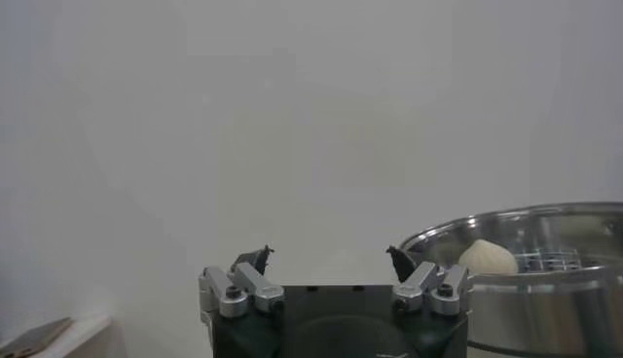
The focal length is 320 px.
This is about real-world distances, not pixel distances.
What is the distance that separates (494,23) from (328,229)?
0.54 meters

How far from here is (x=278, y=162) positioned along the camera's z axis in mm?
663

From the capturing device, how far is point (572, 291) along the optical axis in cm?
24.4

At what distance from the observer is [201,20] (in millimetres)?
632

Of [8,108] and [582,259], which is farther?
[8,108]

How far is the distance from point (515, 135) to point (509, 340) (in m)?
0.53

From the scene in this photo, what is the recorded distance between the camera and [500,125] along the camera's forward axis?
666mm

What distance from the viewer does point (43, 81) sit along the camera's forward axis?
0.64 meters

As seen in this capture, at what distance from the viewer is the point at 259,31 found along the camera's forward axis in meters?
0.64

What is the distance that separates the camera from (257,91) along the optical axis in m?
0.65

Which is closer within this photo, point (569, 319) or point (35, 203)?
point (569, 319)

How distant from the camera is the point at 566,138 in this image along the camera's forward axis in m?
0.67

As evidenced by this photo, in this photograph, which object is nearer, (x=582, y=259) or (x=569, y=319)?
(x=569, y=319)

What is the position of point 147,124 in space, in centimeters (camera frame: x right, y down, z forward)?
(-33.8, -11.5, 64.9)

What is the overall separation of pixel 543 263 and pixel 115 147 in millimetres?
779

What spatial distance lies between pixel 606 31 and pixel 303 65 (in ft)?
2.10

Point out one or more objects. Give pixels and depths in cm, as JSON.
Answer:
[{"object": "baozi", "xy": [486, 258], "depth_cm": 42.9}, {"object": "steamer", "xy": [545, 291], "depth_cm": 25.0}]

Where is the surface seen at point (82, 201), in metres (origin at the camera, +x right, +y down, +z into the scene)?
(-0.480, 0.045, 0.659)
